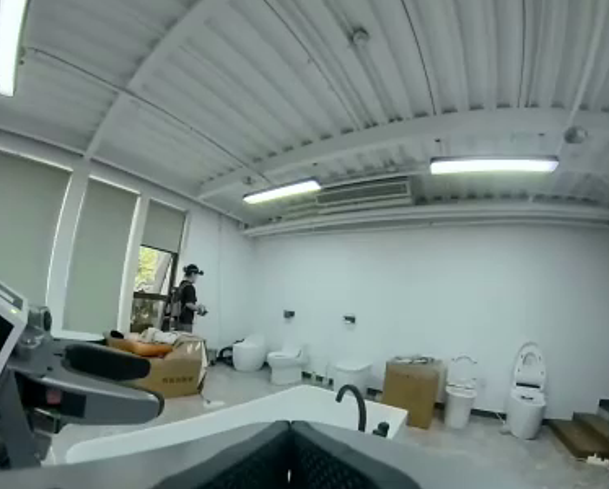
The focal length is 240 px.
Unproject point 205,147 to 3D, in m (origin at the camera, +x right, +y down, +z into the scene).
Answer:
(-1.131, -1.177, 2.802)

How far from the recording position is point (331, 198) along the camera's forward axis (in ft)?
10.886

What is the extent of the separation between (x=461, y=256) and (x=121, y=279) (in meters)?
4.591

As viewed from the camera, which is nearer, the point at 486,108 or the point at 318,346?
the point at 486,108

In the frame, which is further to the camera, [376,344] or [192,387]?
[376,344]

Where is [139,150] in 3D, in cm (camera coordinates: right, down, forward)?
(-204.3, -128.0, 278.4)

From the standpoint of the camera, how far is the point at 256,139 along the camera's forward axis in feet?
8.728

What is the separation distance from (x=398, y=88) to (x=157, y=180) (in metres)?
3.039

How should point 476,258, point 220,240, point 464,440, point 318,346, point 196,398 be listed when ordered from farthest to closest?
point 220,240
point 318,346
point 476,258
point 196,398
point 464,440

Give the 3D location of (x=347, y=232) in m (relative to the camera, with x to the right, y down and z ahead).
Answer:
(0.679, -0.203, 3.926)

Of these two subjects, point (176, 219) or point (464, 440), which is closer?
point (464, 440)

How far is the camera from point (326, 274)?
12.781ft

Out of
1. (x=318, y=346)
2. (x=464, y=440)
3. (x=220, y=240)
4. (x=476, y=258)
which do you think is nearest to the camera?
(x=464, y=440)

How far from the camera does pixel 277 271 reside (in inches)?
174.01

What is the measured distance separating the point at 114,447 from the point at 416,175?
346.3 cm

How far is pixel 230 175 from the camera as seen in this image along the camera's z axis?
3.280 metres

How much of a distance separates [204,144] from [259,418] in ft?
9.265

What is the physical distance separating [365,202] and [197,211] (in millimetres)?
2641

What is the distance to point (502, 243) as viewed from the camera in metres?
2.714

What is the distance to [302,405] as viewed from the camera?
1355 millimetres

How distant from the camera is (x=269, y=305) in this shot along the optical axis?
169.05 inches

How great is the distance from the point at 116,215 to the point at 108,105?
5.003ft

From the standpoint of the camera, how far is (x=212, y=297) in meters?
3.973
